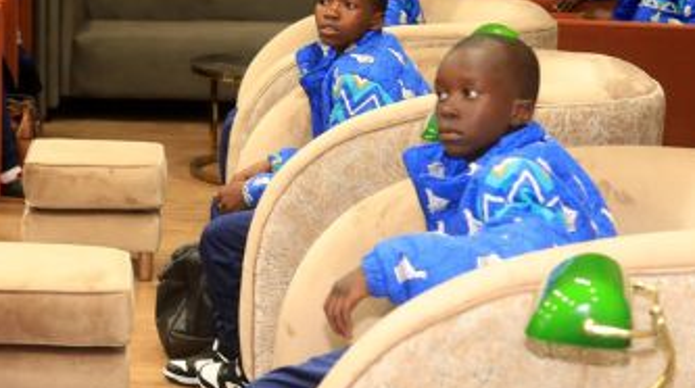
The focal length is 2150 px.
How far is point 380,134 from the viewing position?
13.5 feet

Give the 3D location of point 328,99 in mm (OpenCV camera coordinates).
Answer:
(-43, -217, 4911)

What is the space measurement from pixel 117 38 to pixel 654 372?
725cm

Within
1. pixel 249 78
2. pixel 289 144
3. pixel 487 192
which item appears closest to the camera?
pixel 487 192

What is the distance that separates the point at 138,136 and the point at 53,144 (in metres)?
3.24

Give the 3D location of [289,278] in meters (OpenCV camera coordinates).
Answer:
(-0.11, 0.17, 4.20)

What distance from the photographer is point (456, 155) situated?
3.55 meters

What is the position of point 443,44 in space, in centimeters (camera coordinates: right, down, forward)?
(23, -37, 529)

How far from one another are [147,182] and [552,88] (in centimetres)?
232

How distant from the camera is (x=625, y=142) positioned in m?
3.99

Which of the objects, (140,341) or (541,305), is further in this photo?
(140,341)

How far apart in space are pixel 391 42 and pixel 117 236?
1.52 m

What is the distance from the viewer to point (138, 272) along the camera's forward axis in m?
6.43

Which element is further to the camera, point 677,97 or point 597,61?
point 677,97

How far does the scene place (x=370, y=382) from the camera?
278cm

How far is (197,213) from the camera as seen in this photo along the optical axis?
7.61 metres

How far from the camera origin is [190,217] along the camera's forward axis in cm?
752

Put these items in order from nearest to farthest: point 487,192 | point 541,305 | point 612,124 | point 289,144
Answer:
point 541,305 < point 487,192 < point 612,124 < point 289,144

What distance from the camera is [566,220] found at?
127 inches

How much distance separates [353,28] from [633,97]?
1121 mm

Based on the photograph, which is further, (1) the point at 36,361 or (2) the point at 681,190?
(1) the point at 36,361

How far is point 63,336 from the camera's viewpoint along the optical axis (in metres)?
4.59

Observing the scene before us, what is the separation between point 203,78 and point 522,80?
6456 millimetres
